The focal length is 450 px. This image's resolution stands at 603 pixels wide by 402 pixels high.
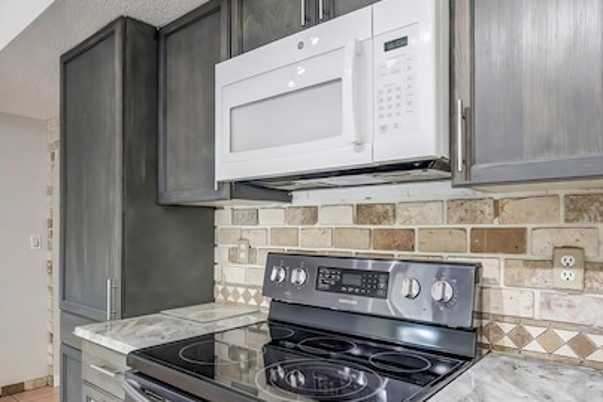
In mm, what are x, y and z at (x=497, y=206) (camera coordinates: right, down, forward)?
(604, 21, 1386)

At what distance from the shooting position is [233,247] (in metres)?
2.20

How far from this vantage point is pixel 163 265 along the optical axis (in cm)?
205

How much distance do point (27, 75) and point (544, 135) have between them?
8.96ft

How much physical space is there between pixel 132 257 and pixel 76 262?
45cm

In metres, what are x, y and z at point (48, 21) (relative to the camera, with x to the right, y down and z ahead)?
(-1.10, -0.77, 1.96)

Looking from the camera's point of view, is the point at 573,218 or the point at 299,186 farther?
the point at 299,186

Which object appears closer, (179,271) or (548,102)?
(548,102)

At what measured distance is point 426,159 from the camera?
1.13 meters

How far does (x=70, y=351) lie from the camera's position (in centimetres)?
212

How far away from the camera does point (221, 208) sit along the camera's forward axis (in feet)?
7.40

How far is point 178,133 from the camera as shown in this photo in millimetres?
1938

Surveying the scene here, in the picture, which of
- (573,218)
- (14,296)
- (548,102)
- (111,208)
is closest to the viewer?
(548,102)

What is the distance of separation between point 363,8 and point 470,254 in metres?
0.81

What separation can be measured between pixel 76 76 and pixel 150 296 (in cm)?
116

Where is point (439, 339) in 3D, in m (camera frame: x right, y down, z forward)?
(0.42, 0.42, 1.34)

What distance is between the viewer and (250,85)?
152 cm

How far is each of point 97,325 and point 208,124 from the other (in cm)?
93

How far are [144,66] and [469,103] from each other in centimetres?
147

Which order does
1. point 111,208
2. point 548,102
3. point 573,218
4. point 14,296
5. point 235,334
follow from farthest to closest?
1. point 14,296
2. point 111,208
3. point 235,334
4. point 573,218
5. point 548,102

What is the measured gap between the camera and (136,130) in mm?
1969

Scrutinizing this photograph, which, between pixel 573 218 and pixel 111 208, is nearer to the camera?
pixel 573 218

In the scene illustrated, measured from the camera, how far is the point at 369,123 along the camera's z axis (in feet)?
3.98
